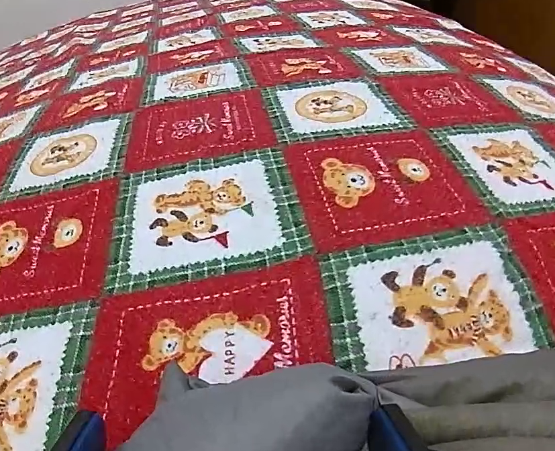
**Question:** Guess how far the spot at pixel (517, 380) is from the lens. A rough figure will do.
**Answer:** 11 cm

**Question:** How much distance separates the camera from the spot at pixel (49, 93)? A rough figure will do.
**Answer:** 40 cm

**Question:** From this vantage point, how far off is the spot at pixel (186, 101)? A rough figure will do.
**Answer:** 31 cm

